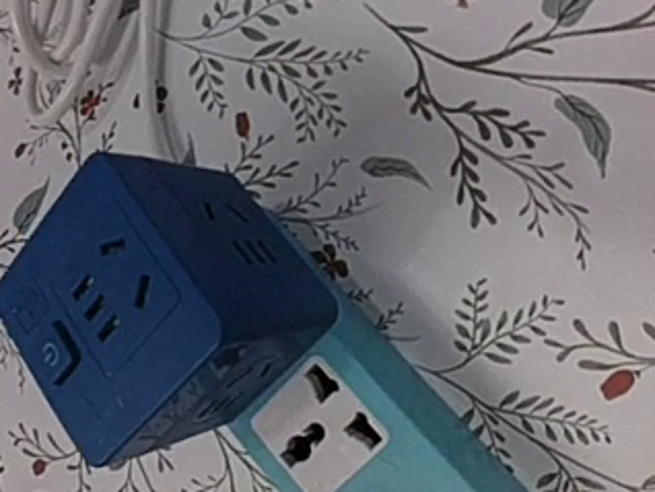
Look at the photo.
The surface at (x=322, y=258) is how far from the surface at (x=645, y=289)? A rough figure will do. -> 11 centimetres
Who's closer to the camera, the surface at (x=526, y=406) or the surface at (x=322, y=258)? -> the surface at (x=526, y=406)
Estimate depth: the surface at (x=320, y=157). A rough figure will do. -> 24 centimetres
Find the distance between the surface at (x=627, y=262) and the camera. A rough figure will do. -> 19 centimetres
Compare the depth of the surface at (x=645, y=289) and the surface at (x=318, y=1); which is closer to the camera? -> the surface at (x=645, y=289)
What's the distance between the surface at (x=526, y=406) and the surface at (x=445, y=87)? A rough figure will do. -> 10 centimetres
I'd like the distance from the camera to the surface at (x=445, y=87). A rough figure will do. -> 22 centimetres
